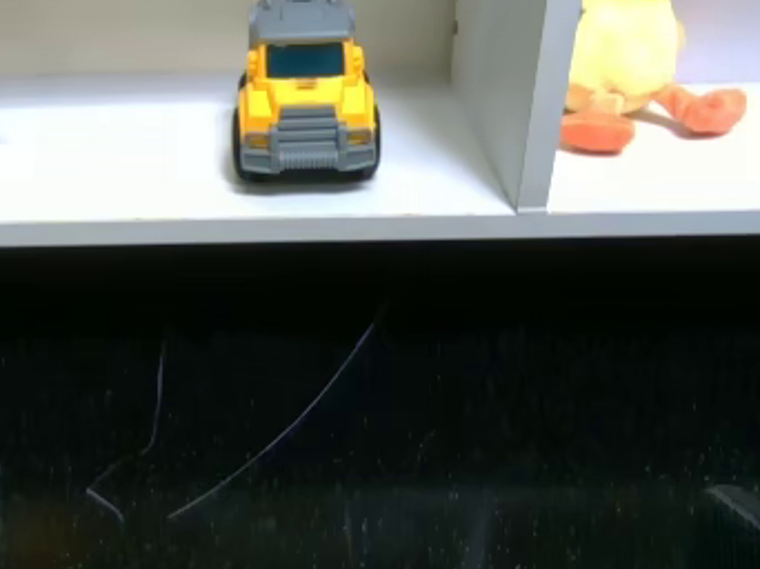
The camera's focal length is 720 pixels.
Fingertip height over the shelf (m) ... 0.058
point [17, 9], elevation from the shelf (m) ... 0.040
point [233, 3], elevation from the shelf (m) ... 0.039
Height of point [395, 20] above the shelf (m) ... 0.027
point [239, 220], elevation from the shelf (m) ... 0.000
